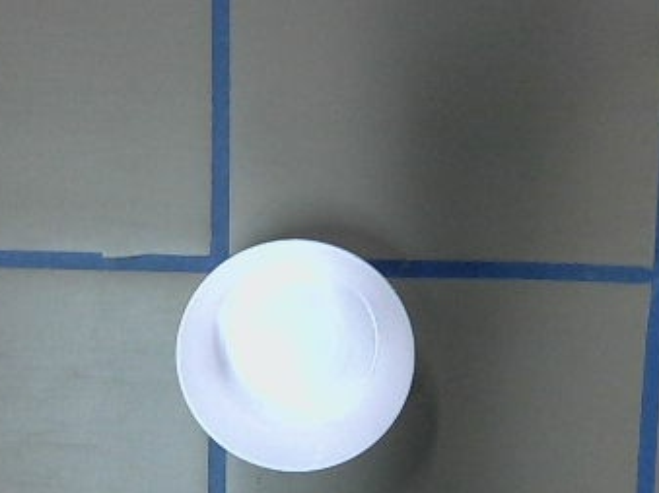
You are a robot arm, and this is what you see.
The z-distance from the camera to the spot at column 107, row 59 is 48.7 cm.
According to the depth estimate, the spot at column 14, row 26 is 48.7 cm from the camera.
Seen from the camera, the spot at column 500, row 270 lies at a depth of 49.0 cm.
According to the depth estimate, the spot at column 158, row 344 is 49.8 cm from the camera.
